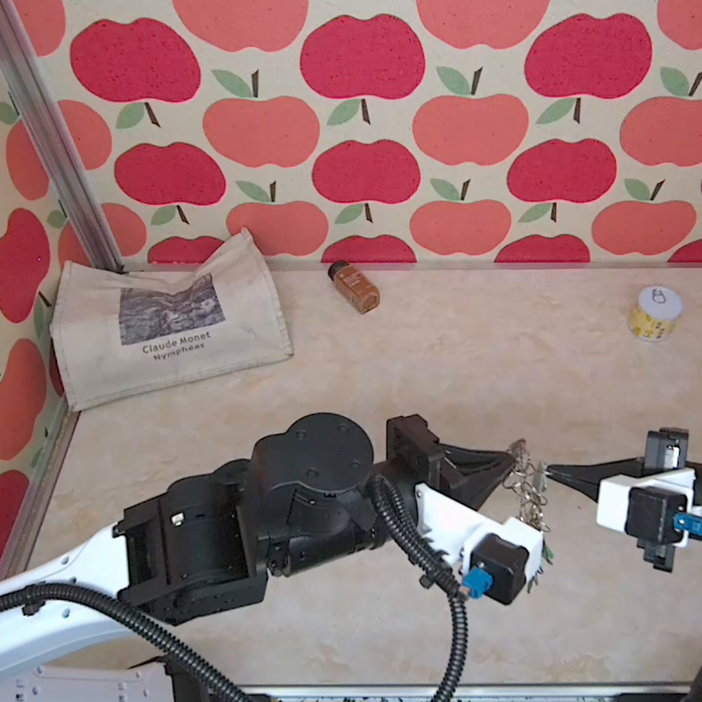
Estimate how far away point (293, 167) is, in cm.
112.1
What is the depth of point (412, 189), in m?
1.163
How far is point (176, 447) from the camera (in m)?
1.000
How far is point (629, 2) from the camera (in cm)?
92.0
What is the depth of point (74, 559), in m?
0.419
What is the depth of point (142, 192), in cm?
116.3
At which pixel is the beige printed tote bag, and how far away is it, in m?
(118, 336), 1.033 m
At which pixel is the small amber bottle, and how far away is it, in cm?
(354, 286), 116.1 cm
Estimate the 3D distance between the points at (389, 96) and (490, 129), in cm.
17.5
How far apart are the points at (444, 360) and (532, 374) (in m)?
0.148
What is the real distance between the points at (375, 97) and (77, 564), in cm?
82.6
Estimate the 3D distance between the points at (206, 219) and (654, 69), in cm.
79.6
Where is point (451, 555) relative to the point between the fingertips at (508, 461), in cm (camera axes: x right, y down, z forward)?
-5.8, 4.0, -11.0
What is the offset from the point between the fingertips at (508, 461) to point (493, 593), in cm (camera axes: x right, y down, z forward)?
-3.3, 5.8, -12.8
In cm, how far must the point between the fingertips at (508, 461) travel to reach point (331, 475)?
20.9
